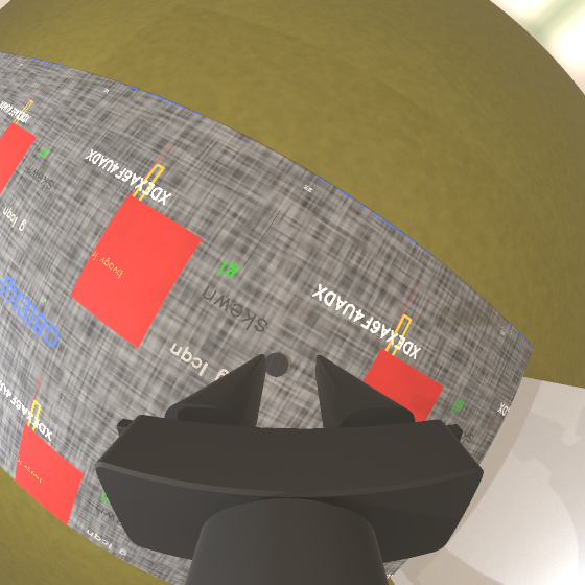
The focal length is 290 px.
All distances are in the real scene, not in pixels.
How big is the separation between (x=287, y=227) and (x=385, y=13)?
6.792ft

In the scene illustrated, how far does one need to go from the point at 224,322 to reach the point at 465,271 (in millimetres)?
1136

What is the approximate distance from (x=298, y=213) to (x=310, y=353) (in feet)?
0.422

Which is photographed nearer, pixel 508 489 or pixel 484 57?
pixel 508 489

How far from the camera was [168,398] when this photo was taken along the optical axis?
0.231 meters

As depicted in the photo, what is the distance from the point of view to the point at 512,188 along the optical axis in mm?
1150

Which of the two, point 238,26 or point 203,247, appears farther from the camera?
point 238,26

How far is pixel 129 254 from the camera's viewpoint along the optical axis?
23.5 centimetres

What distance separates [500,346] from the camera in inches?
11.22

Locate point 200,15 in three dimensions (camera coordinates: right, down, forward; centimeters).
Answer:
(-50.6, -151.7, 98.2)

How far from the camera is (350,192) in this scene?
3.289 feet

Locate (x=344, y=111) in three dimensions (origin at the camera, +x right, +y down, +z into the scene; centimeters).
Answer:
(21.8, -76.5, 103.0)

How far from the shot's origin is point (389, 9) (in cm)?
116.7

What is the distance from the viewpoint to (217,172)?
0.826 ft

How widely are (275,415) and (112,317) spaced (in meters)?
0.176

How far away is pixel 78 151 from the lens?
0.231 m

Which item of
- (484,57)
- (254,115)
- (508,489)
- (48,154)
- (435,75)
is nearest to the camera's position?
(48,154)
